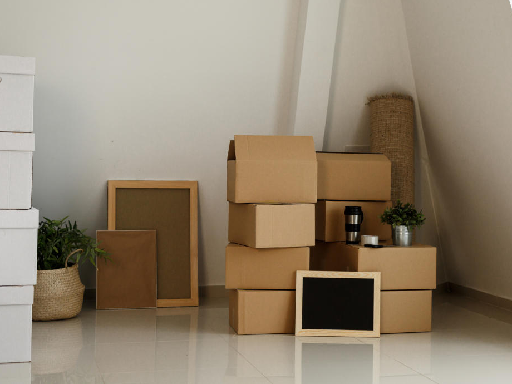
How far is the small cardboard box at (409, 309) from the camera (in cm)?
344.9
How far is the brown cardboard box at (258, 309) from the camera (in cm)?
336.3
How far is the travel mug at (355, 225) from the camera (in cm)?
361.1
